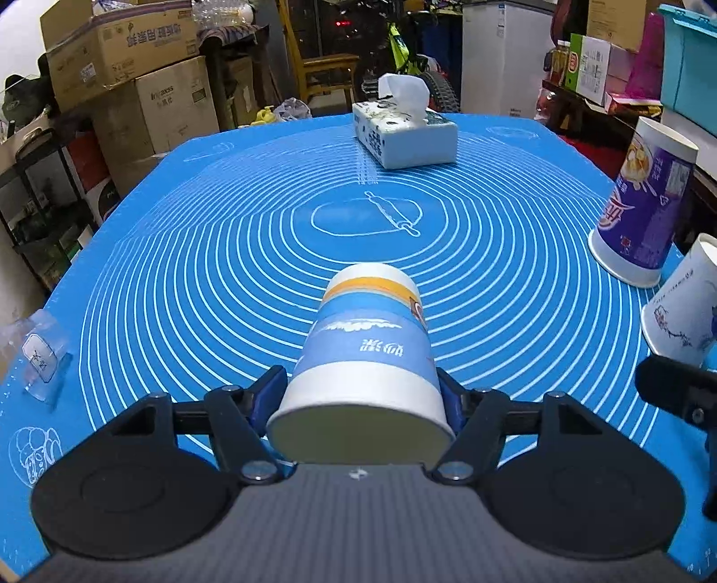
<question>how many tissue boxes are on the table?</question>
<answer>just one</answer>
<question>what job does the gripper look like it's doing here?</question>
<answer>It seems to be picking up or placing cups on the blue tabletop.</answer>
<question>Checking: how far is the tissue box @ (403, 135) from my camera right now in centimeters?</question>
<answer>Around 32.4 centimeters</answer>
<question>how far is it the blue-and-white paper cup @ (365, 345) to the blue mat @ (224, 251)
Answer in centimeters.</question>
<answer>Around 20.1 centimeters</answer>
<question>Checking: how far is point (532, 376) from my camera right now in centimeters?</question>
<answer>Around 16.7 centimeters</answer>
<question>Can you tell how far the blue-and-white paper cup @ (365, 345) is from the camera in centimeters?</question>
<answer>Around 11.2 centimeters</answer>
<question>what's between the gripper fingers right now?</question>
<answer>a paper cup lying on its side or tipped</answer>
